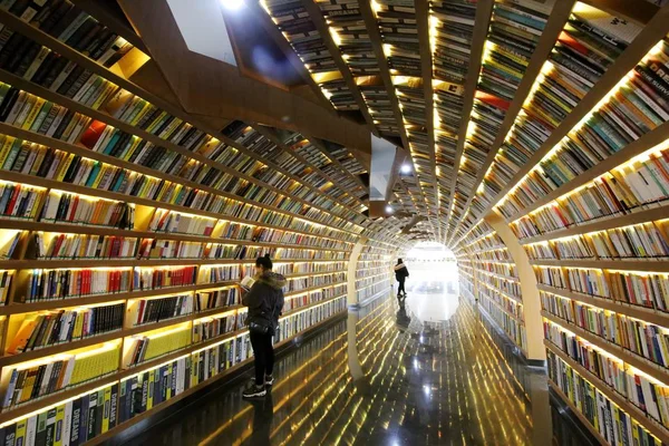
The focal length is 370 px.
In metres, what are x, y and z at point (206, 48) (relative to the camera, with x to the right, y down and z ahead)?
(-1.04, -1.43, 3.02)

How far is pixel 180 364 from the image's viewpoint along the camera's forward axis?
3.79 metres

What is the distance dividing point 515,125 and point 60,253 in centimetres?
356

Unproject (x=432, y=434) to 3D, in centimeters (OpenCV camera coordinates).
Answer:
(87, 189, 330)

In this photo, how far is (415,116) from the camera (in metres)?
3.35

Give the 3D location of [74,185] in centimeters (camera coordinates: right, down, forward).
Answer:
(-186, -27, 264)

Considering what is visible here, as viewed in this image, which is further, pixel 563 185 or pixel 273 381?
pixel 273 381

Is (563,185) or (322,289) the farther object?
(322,289)

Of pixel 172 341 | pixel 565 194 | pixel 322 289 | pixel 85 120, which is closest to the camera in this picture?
pixel 85 120

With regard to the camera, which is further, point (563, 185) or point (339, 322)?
point (339, 322)

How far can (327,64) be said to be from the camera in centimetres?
260

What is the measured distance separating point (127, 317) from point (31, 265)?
3.25 feet

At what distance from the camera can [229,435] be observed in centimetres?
327

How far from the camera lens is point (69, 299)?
271 cm

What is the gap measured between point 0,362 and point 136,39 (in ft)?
7.00

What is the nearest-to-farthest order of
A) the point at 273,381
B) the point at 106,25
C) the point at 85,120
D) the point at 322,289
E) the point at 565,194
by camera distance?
the point at 106,25, the point at 85,120, the point at 565,194, the point at 273,381, the point at 322,289

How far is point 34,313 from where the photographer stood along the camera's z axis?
8.43 ft

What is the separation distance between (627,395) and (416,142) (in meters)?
2.86

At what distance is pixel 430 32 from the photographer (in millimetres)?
2121

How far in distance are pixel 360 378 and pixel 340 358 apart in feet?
3.62

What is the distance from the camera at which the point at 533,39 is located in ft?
6.03

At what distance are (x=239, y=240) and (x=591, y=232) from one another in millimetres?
3916

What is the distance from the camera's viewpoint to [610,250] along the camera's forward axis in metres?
2.57
